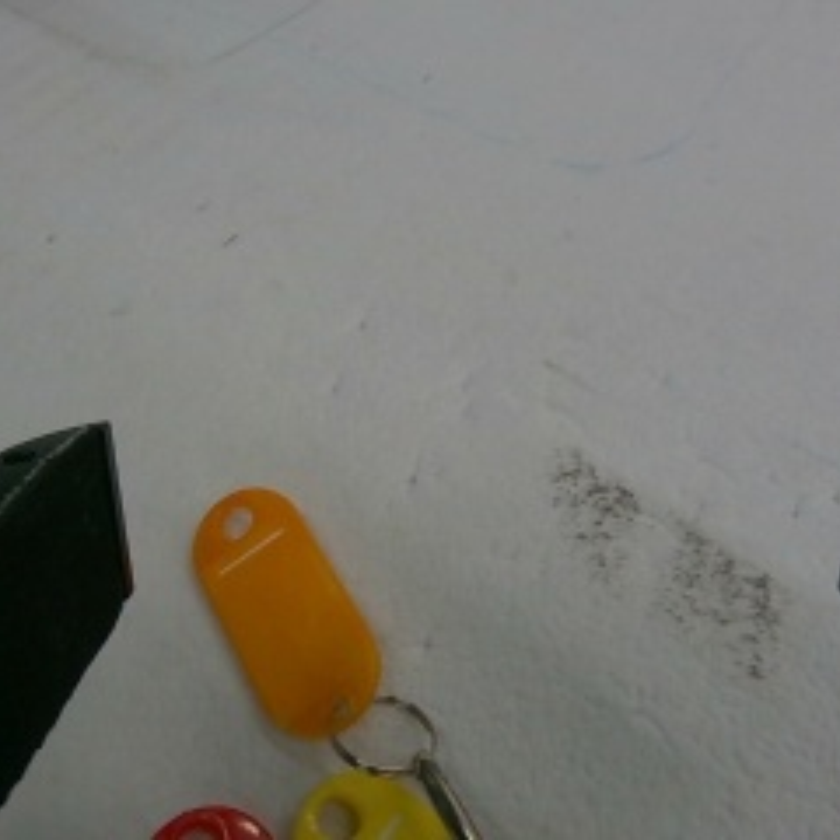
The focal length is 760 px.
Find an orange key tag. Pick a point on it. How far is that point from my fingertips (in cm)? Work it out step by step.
Where the fingertips would meet: pixel (462, 477), depth ≈ 11.2 cm
Orange key tag: pixel (281, 603), depth ≈ 13.3 cm
Forward = object depth - fingertip depth = 13.3 - 11.2 = 2.1 cm
Right of the fingertips ≈ -3.0 cm
Down from the fingertips ≈ 2.4 cm
Total distance = sqrt(forward^2 + right^2 + down^2) = sqrt(2.1^2 + (-3.0)^2 + 2.4^2) = 4.4 cm
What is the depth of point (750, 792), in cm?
12.5
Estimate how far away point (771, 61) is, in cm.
24.5
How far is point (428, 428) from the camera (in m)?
0.161
